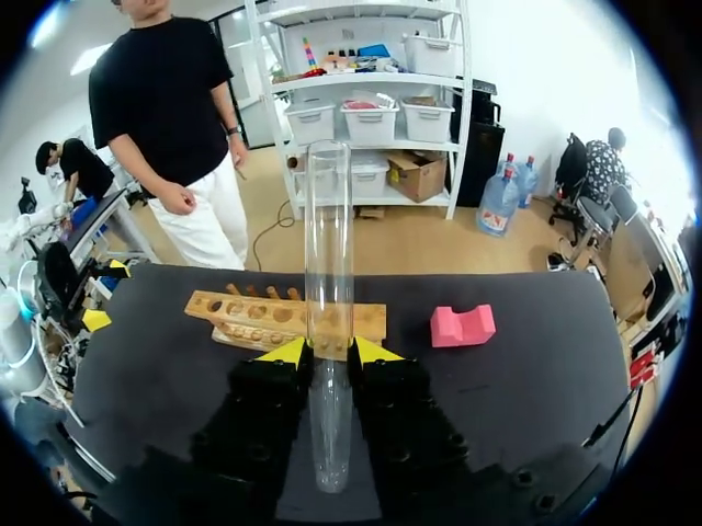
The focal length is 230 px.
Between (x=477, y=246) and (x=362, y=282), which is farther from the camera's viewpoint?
(x=477, y=246)

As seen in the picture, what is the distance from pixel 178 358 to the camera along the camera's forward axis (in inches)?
10.87

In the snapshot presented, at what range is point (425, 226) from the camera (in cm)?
152.7

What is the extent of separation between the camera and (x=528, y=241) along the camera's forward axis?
131.4 centimetres

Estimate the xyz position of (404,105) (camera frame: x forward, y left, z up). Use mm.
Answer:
(1017, -359, 801)

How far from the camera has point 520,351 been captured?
9.09 inches

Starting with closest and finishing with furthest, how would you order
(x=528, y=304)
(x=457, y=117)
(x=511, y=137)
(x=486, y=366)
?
(x=486, y=366), (x=528, y=304), (x=457, y=117), (x=511, y=137)

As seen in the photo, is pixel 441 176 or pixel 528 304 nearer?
pixel 528 304

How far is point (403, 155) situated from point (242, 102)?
8.550 feet

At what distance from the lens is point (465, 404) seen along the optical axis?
204 mm

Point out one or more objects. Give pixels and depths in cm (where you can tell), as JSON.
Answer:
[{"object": "pink block", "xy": [461, 326], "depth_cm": 26.1}, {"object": "rack", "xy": [281, 318], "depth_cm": 22.8}, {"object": "clear glass test tube", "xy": [329, 240]}]

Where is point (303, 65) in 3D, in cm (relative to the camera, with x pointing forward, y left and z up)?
(122.6, 24.0, 135.6)

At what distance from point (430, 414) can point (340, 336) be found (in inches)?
2.30

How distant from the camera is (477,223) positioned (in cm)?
147.0

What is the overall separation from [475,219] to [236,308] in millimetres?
1760

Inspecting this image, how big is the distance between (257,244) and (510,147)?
224.7cm

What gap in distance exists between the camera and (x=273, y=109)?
3.660 feet

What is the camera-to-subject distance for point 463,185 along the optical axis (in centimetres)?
149.6
